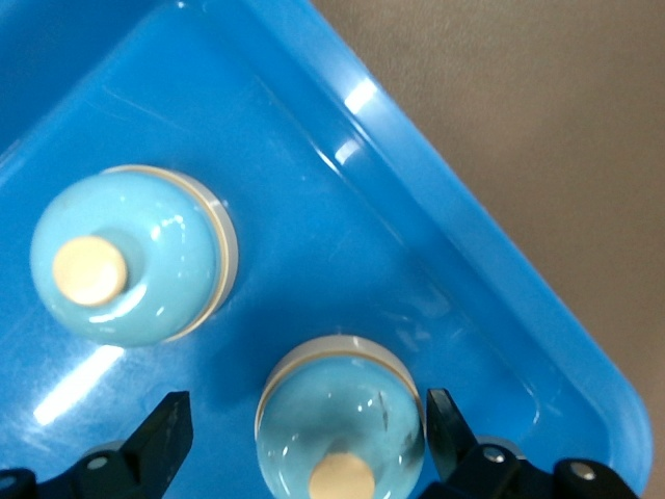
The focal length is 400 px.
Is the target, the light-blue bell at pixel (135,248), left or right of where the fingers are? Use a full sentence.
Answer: For alignment with the light-blue bell at pixel (135,248), the direction of travel is left.
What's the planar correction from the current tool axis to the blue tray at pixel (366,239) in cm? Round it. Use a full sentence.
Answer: In its own frame, the gripper should go toward the blue tray at pixel (366,239) by 2 cm to the right and 6 cm up.
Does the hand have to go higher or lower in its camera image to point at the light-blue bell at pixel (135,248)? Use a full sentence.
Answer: For the jaws to point directly at the light-blue bell at pixel (135,248), the camera frame direction is up.
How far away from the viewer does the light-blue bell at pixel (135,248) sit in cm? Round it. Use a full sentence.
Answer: The distance from the camera to the light-blue bell at pixel (135,248) is 12 cm.
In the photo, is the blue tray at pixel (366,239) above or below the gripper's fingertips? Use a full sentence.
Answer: The blue tray at pixel (366,239) appears above the gripper's fingertips in the photo.
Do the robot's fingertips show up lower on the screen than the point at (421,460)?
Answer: No.
